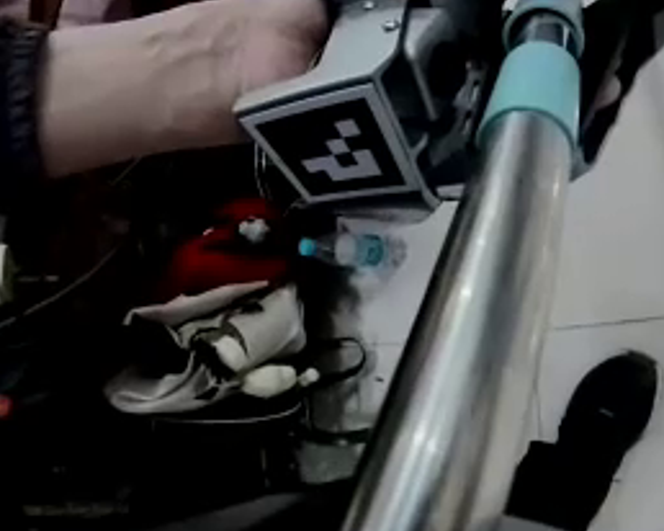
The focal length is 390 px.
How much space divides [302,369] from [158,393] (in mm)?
262

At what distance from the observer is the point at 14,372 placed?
1.383ft

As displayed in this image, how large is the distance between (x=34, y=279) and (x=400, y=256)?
68.5 centimetres

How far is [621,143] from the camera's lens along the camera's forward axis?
1.407 ft

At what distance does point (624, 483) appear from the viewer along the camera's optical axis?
377mm

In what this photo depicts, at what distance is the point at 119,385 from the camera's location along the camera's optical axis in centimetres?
60.7

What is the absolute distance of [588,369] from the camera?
436 millimetres

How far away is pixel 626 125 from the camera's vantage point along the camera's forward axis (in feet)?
1.39

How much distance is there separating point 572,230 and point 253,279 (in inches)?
21.09

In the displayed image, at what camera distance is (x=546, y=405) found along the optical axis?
474mm

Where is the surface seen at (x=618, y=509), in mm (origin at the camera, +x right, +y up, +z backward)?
(380, -314, -378)

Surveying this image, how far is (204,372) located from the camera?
634 mm

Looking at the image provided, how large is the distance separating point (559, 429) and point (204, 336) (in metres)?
0.57

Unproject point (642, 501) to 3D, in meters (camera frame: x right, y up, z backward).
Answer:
(0.397, -0.292, -0.356)

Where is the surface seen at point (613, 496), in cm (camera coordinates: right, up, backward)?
(37.2, -29.6, -38.5)

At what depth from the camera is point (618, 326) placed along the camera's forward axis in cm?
41.1
